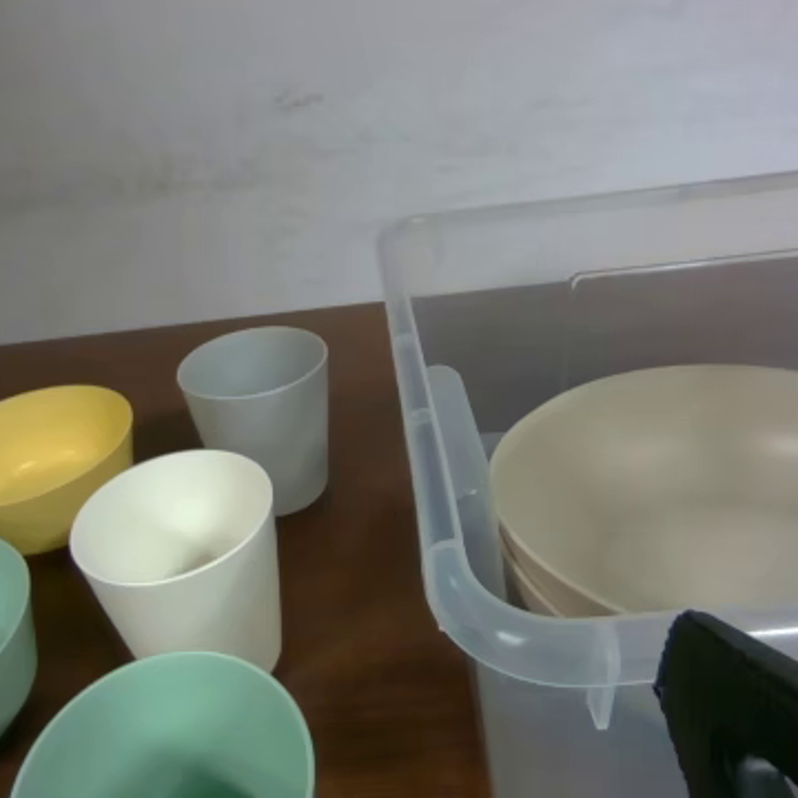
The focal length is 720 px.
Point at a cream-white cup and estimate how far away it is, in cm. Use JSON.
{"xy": [174, 528], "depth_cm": 30.9}
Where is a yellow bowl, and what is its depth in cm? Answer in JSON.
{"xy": [9, 473], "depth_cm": 44.4}
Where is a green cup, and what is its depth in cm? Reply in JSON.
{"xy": [182, 730], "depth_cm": 21.5}
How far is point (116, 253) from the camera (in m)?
0.606
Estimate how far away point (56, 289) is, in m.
0.622
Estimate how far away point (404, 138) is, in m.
0.558
